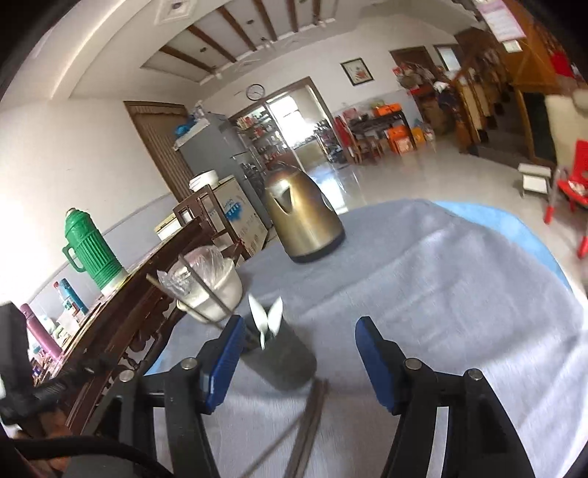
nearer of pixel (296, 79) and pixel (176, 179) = pixel (176, 179)
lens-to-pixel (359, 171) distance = 3.41m
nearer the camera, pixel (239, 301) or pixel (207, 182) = pixel (239, 301)
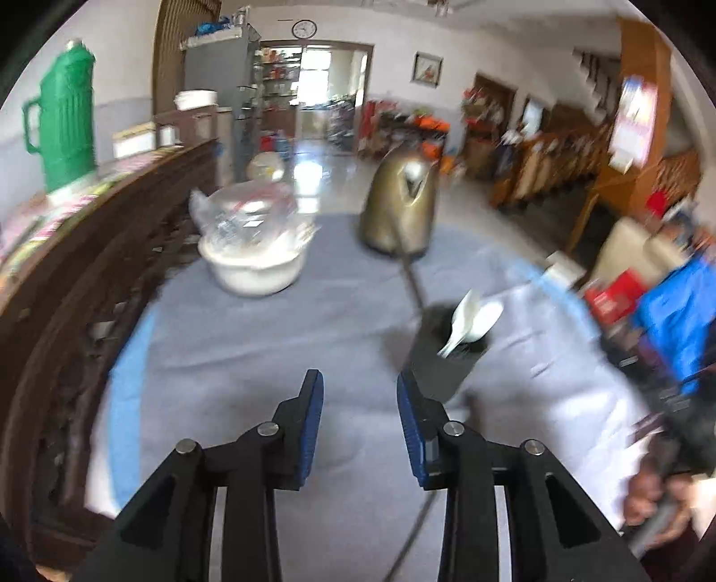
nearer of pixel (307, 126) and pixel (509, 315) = pixel (509, 315)
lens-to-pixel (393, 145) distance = 3.65m
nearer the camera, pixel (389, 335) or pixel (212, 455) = pixel (212, 455)
